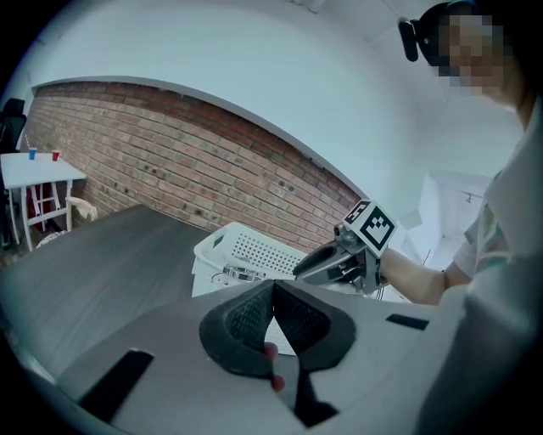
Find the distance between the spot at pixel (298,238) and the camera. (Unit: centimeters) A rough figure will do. Approx. 91 centimeters.
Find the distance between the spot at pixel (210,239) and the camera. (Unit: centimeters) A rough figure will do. Approx. 25 centimeters.
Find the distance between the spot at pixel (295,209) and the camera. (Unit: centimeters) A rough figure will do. Approx. 85 centimeters.
